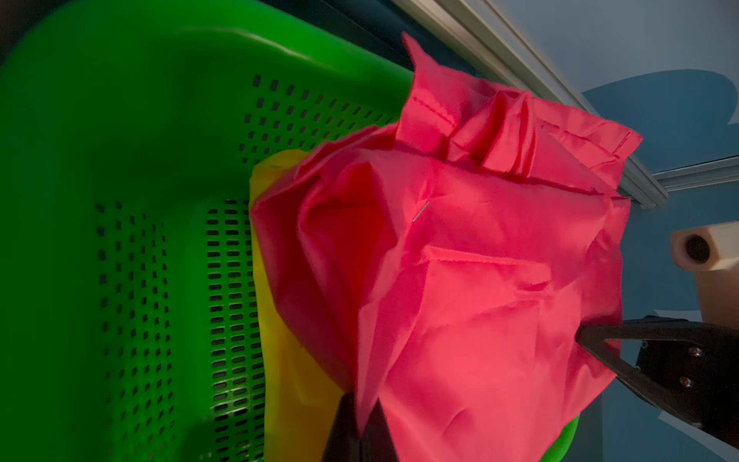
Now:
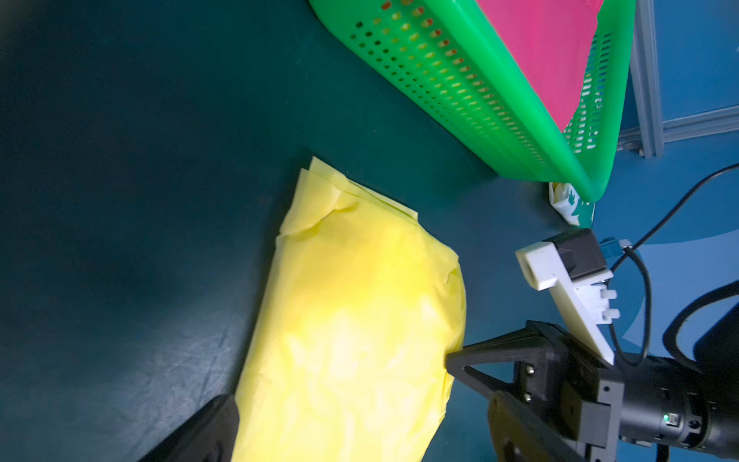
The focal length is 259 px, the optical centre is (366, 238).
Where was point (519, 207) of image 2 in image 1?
hidden
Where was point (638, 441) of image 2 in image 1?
out of view
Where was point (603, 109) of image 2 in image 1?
hidden
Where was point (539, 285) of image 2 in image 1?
moved
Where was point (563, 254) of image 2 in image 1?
moved
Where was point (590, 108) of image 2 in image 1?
hidden
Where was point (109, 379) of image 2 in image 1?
out of view
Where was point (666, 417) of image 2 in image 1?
out of view
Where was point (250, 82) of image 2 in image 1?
out of view
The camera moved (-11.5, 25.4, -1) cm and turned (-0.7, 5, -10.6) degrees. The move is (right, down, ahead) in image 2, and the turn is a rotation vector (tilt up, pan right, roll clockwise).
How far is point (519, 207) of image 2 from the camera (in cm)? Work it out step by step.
In image 1: hidden, so can't triangulate
Depth by eye ≈ 36.2 cm
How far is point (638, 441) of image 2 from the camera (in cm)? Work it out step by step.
In image 1: out of view, so can't triangulate
Depth by eye ≈ 18.0 cm
